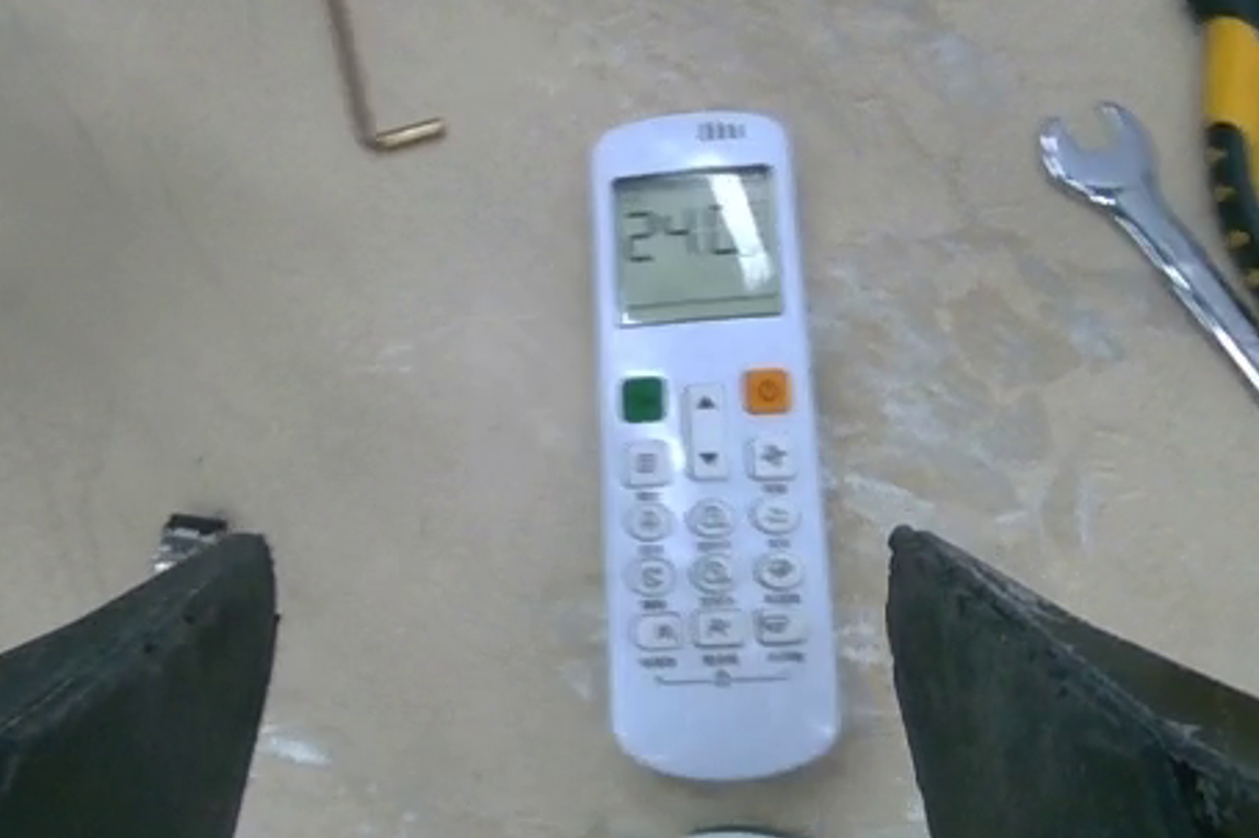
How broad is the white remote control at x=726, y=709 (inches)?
About 1.7 inches.
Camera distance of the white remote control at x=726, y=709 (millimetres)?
About 238 millimetres.
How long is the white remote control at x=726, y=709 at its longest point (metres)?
About 0.144 metres.
